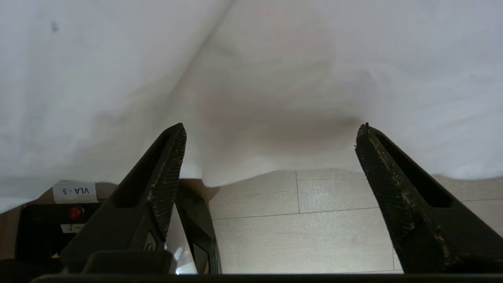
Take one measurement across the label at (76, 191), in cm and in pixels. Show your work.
Physical size ≈ 10.6 cm
Endpoints: (52, 192), (96, 191)
Apparent size = sqrt((96 - 52)^2 + (192 - 191)^2) = 44 px
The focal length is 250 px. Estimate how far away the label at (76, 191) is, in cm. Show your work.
Depth = focal length * physical size / apparent size = 250 * 10.6 / 44 = 60.2 cm
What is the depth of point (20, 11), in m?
0.120
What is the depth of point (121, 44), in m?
0.129
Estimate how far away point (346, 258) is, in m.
0.817
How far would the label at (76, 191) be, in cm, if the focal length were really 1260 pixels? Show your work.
Depth = focal length * physical size / apparent size = 1260 * 10.6 / 44 = 303.5 cm
